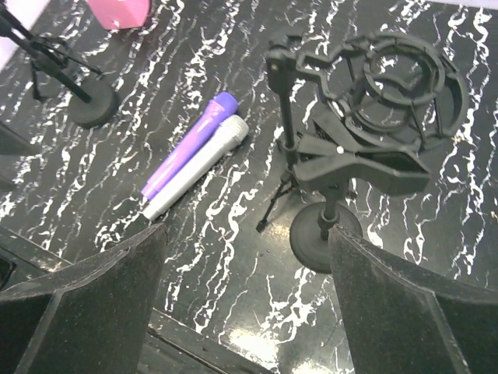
The straight-line distance between the gripper tips and the silver-grey microphone at x=229, y=135 is 0.385 m.
Right now, the plain purple microphone at x=220, y=108 is 0.420 m from the gripper tips.
